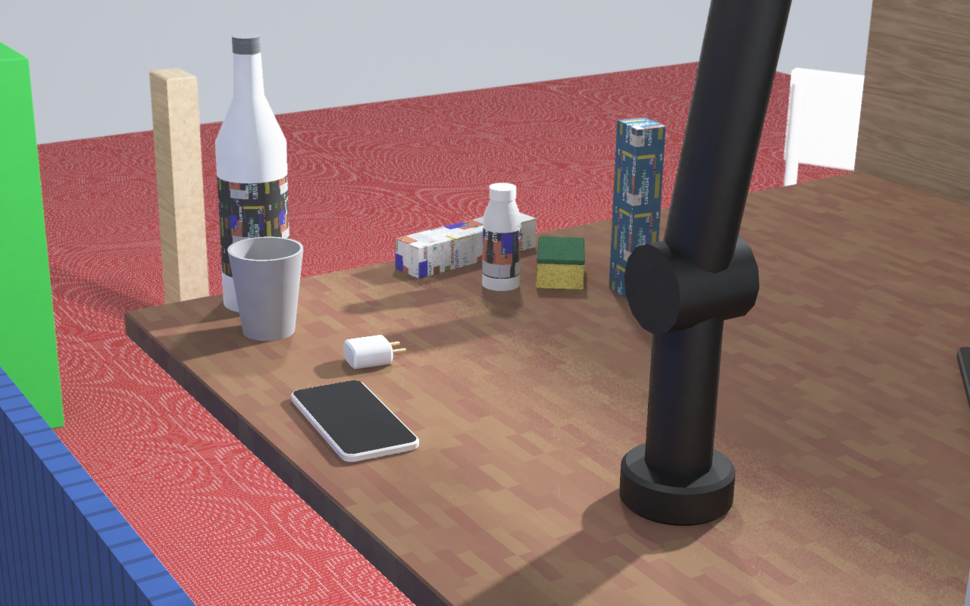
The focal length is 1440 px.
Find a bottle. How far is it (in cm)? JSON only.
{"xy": [501, 239], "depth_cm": 165.5}
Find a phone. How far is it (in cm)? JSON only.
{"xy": [354, 421], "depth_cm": 132.7}
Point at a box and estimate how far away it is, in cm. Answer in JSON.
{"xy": [450, 247], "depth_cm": 173.0}
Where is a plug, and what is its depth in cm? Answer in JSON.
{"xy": [370, 351], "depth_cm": 145.1}
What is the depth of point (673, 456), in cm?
117.0
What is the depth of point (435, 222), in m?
4.932
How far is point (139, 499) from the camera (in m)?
3.086
